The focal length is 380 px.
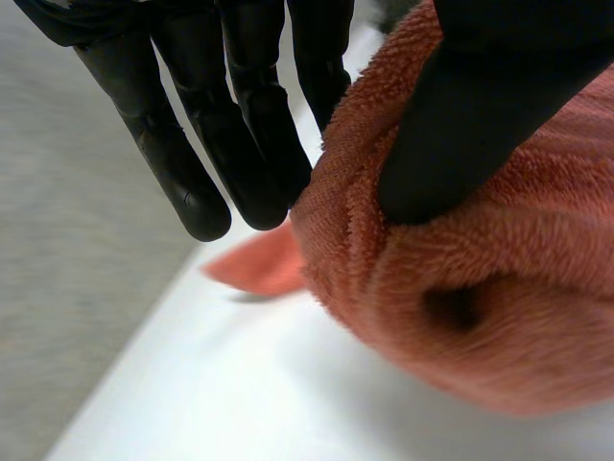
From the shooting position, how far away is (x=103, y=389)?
23.69 inches

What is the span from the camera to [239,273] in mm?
448

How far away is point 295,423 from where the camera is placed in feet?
0.866

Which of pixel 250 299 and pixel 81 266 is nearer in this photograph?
pixel 250 299

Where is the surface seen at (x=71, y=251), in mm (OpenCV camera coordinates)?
(-383, 28, 605)

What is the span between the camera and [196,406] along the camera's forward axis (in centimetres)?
36.6

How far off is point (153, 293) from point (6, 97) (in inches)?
14.73

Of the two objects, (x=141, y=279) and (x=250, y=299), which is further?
(x=141, y=279)

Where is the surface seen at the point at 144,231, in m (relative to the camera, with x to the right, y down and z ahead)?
(-0.290, -0.003, 0.665)

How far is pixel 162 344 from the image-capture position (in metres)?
0.534

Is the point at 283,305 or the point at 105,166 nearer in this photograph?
the point at 283,305

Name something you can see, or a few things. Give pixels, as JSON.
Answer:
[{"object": "orange cloth", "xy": [499, 299]}]

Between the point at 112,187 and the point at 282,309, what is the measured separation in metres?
0.437

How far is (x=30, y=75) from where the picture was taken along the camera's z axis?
0.574 metres

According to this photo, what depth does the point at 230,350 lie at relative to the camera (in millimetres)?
387

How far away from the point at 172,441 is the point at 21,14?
64.8cm

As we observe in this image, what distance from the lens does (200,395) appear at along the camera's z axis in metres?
0.374

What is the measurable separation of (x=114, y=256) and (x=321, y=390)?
1.672 feet
